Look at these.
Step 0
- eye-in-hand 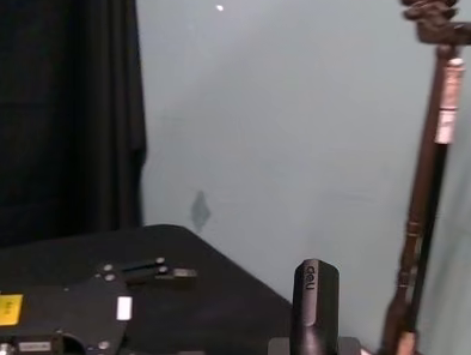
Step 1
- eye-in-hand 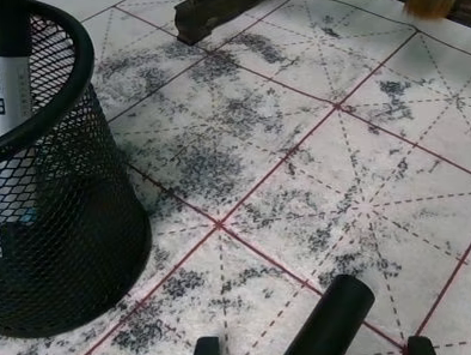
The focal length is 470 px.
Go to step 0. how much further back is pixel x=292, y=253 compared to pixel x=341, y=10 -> 10.4 cm.
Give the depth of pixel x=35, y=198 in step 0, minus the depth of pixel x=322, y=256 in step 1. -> 73.9 cm.
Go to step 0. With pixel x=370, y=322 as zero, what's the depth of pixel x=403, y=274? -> -17.2 cm.
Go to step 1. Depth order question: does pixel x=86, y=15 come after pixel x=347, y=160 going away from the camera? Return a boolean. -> True
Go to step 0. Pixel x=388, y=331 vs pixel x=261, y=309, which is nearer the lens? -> Pixel x=388, y=331.
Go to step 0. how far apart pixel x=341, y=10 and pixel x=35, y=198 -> 69.2 cm.
